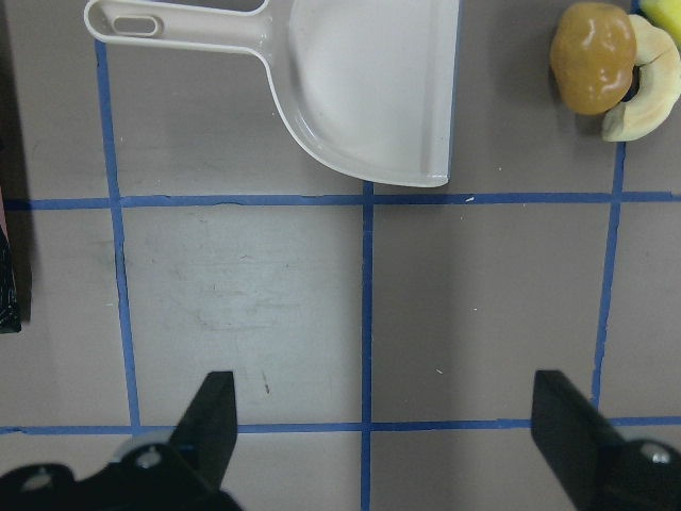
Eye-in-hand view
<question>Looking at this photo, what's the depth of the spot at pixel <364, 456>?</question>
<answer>52.8 cm</answer>
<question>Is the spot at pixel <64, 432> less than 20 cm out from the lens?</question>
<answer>no</answer>
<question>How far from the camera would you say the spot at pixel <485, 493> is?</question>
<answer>54.0 cm</answer>
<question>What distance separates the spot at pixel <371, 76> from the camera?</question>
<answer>45.0 cm</answer>
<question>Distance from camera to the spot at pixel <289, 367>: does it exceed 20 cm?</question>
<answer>yes</answer>
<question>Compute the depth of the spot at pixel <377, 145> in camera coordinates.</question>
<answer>46.1 cm</answer>
